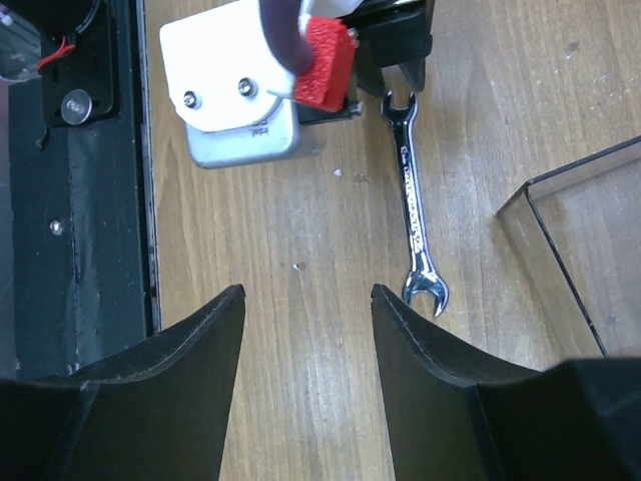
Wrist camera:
[request] How far away does the black base rail seen at x=80, y=200 sit from the point where this was shot in centimetres? Round it. Don't use digits.
[reply] thirty-two centimetres
[request] Please tell me the depth of the spot at x=367, y=20 as seen from the camera. Report lengths in centimetres. Round it. Don't use digits.
[reply] fourteen centimetres
[request] With the spot at x=586, y=106 as zero, what's the depth of the spot at x=150, y=288 in centimetres? Round it. Don't use digits.
[reply] six centimetres
[request] Which one is closer up, the spot at x=543, y=228 or the spot at x=378, y=188?
[reply] the spot at x=543, y=228
[request] Work out how far the spot at x=619, y=182 is from the camera's viewpoint. Report lengths in centimetres. Round it. Don't use digits.
[reply] twenty-three centimetres
[request] What's the depth to the spot at x=513, y=122 in centimetres? Round it. Don't use digits.
[reply] twenty-five centimetres
